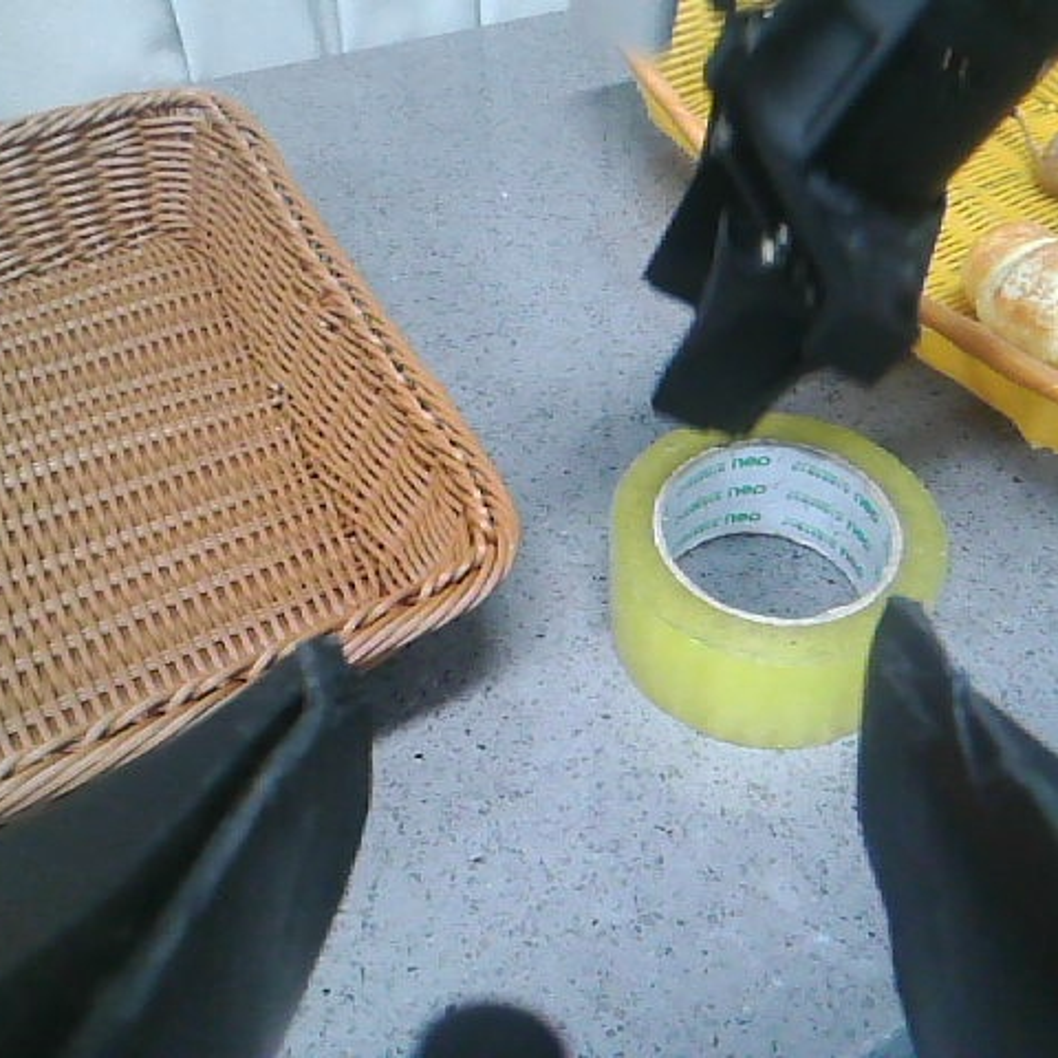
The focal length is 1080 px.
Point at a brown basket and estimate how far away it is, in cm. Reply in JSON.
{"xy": [203, 463], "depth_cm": 41.3}
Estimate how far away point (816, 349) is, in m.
0.26
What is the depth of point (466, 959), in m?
0.30
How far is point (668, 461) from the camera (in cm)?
37.4
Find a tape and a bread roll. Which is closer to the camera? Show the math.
Tape: pixel (748, 677), depth ≈ 32.5 cm
Bread roll: pixel (1045, 292), depth ≈ 43.3 cm
Compare the depths: 32.5 < 43.3
Answer: tape
